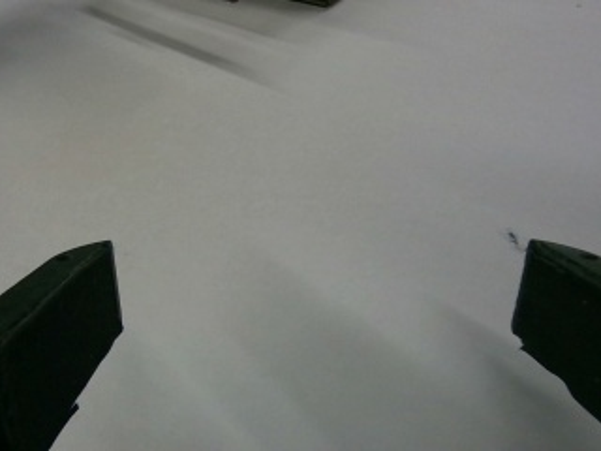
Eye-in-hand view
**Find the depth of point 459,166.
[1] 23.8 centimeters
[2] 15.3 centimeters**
2

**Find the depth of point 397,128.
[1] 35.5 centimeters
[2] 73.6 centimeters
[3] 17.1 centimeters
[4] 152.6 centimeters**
3

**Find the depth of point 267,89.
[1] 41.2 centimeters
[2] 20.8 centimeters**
2

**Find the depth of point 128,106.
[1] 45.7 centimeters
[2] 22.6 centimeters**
2

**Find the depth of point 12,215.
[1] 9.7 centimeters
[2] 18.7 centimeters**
2

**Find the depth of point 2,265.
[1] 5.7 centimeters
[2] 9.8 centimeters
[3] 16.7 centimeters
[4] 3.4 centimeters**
3

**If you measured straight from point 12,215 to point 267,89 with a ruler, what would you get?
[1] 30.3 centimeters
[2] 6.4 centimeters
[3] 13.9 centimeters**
3

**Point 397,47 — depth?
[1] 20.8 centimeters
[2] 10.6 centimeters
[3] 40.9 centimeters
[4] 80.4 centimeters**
1

